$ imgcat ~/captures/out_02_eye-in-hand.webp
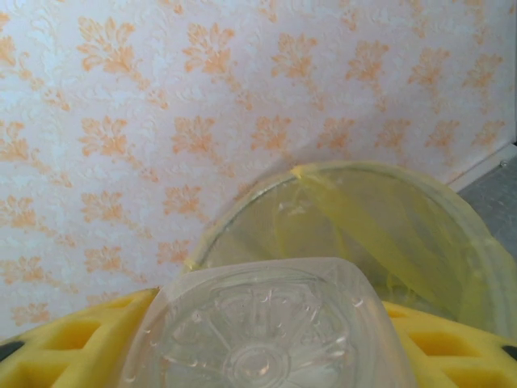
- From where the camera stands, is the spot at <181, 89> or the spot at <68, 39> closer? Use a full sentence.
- Measured from the camera, the closer of the spot at <181, 89> and the spot at <68, 39> is the spot at <68, 39>.
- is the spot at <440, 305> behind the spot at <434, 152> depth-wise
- No.
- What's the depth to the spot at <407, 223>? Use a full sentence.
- The spot at <407, 223> appears at a camera distance of 28.8cm.
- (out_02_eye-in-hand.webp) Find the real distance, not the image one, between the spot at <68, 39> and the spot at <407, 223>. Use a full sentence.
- The 3D distance between the spot at <68, 39> and the spot at <407, 223> comes to 34.5cm.
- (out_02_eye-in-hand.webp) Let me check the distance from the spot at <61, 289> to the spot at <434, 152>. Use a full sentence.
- distance from the spot at <61, 289> to the spot at <434, 152> is roughly 59.6cm
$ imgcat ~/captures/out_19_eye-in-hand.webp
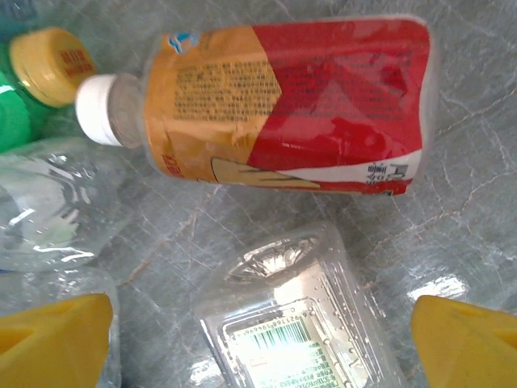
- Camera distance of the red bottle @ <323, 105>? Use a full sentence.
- From where the picture was taken, the red bottle @ <323, 105> is about 9.1cm away.
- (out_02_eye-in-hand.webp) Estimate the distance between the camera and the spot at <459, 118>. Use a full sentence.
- The distance from the camera to the spot at <459, 118> comes out to 47.2cm.
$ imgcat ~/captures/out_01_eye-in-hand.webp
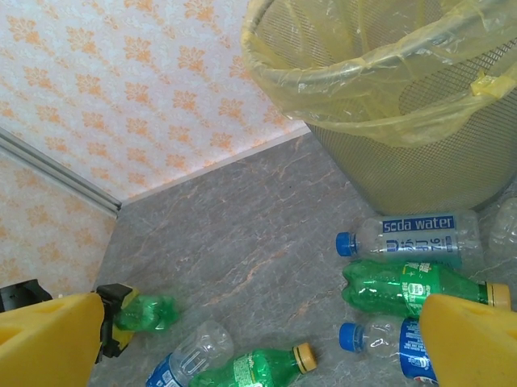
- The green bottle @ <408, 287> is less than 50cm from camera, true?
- Yes.
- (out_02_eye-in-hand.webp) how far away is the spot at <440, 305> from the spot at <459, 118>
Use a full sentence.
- As the crow flies, the spot at <459, 118> to the spot at <440, 305> is 27.5cm.
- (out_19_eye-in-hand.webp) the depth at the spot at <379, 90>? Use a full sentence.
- The image puts the spot at <379, 90> at a depth of 8.7cm.
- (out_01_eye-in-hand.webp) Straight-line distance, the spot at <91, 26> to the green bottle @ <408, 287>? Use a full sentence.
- The spot at <91, 26> and the green bottle @ <408, 287> sit about 61.2cm from each other.
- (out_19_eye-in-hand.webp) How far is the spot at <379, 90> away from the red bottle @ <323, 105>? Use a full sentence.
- The real-world distance between the spot at <379, 90> and the red bottle @ <323, 105> is approximately 1.6cm.
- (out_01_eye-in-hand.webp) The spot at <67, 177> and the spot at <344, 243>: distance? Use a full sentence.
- The distance of the spot at <67, 177> from the spot at <344, 243> is about 74.6cm.
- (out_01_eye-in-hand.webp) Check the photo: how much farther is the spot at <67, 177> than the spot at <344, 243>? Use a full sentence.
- How much farther the spot at <67, 177> is than the spot at <344, 243> from the camera: 40.7cm.
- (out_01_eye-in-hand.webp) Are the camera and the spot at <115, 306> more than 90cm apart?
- No.
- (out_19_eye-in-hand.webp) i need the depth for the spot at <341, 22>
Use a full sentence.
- The distance from the camera to the spot at <341, 22> comes out to 9.7cm.
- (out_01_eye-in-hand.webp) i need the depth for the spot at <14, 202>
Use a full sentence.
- The spot at <14, 202> sits 71.7cm from the camera.
